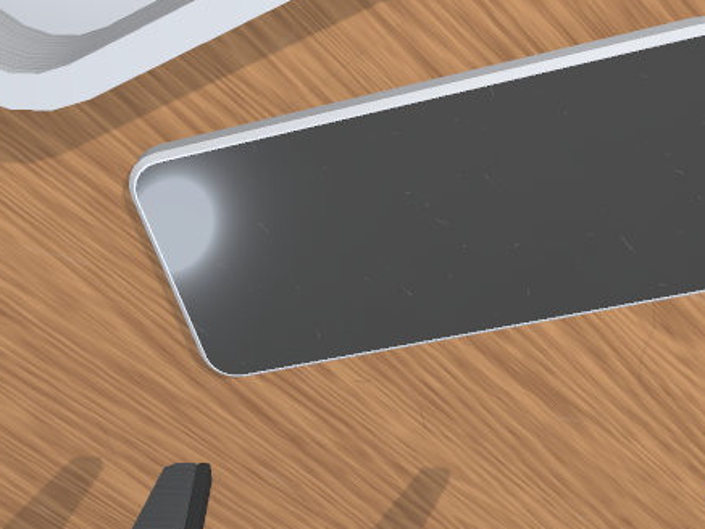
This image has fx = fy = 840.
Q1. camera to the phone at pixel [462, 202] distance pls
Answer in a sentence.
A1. The phone at pixel [462, 202] sits about 8 inches away.

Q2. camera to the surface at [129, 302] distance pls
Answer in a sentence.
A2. The surface at [129, 302] sits about 9 inches away.

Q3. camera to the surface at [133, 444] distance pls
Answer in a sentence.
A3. The surface at [133, 444] sits about 10 inches away.

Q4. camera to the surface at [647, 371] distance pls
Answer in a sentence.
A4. The surface at [647, 371] sits about 9 inches away.

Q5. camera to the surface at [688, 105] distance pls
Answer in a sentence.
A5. The surface at [688, 105] sits about 7 inches away.

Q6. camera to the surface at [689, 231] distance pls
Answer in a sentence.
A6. The surface at [689, 231] sits about 8 inches away.

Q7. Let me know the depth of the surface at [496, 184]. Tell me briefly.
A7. Estimated at 8 inches.

